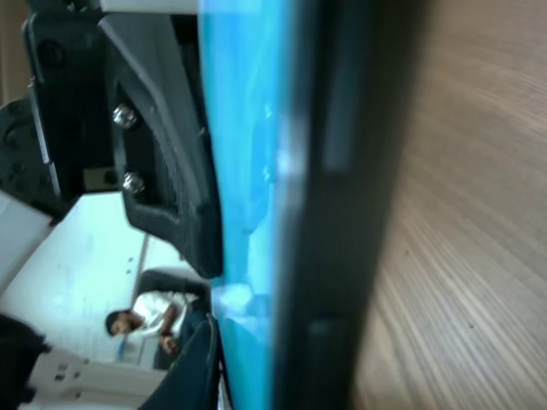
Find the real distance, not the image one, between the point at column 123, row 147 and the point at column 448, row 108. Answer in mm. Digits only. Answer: 373
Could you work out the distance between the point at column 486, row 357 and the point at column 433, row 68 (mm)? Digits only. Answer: 302
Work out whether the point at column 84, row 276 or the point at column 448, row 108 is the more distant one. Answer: point at column 84, row 276
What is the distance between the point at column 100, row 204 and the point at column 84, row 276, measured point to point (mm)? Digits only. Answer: 591
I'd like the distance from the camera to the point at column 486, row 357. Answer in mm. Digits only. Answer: 307
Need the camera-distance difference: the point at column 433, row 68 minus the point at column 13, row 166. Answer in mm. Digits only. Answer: 227
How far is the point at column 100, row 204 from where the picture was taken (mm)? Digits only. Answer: 2435
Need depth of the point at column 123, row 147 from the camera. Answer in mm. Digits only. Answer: 111
